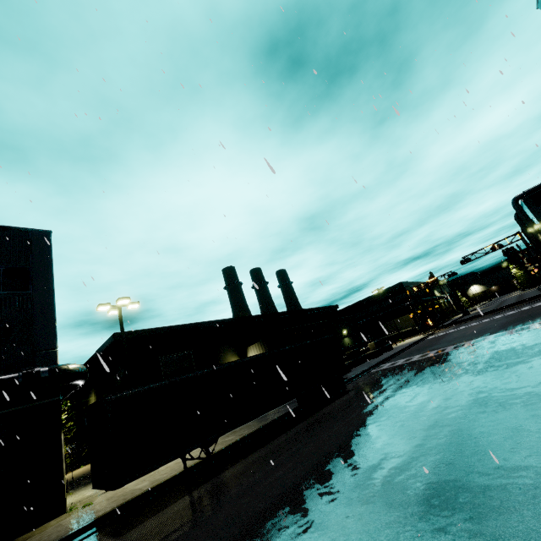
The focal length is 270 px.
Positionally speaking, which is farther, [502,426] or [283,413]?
[283,413]

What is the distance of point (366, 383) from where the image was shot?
1978cm

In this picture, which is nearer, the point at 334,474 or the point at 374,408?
the point at 334,474

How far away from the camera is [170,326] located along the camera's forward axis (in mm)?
29516

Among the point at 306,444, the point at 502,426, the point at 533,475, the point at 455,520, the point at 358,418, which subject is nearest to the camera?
the point at 455,520

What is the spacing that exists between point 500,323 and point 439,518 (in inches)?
1200

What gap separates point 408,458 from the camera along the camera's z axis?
21.9ft

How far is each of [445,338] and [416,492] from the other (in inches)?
1219

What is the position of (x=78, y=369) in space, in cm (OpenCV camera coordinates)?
(-996, 515, 1402)

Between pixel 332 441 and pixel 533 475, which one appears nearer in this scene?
pixel 533 475

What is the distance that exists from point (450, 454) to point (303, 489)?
365cm

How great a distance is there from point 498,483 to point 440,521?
1338mm

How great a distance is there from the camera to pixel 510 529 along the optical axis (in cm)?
373

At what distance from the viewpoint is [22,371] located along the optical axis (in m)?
12.3

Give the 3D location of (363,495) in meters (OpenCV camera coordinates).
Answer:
(1.98, 4.82, 5.79)

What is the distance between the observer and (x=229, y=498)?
811 centimetres

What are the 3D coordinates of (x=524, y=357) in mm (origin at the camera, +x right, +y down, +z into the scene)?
(11100, 3823, 11820)

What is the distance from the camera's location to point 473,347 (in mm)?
19000

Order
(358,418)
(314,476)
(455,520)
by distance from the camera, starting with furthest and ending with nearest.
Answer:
1. (358,418)
2. (314,476)
3. (455,520)

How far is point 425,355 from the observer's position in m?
23.2

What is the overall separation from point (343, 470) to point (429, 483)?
2.51 m

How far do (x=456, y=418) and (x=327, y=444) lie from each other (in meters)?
4.30

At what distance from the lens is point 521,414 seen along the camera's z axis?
686 cm
